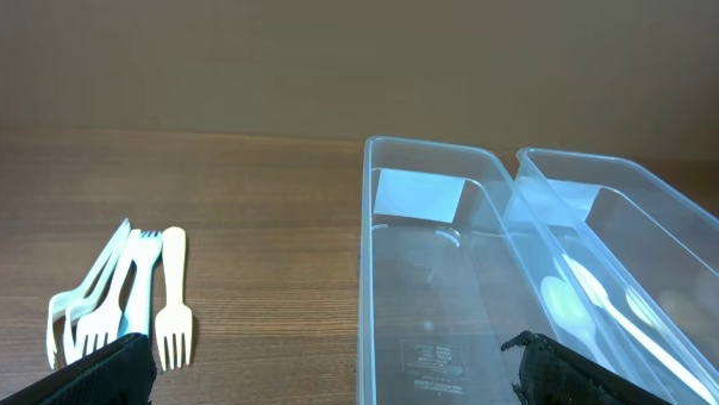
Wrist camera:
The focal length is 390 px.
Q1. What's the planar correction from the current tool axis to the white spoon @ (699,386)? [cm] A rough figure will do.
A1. The gripper should go 27 centimetres to the right and 17 centimetres down.

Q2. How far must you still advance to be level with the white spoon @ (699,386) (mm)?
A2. 133 millimetres more.

